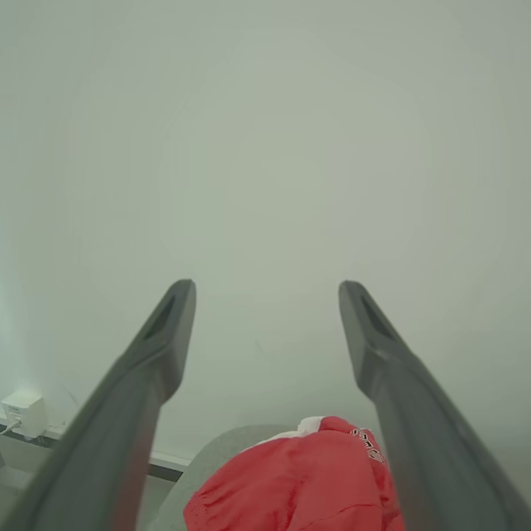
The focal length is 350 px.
### Left or right: which way does the garment at (297, 479) travel to reach the white socket box at (24, 414) in this shot?
Left.

### To reach where the garment at (297, 479) sits, must the white socket box at (24, 414) move closer to the camera or farther from the camera?
Closer.

### Is the white socket box at (24, 414) too big across to fit between gripper fingers set to 4 centimetres?
Yep.

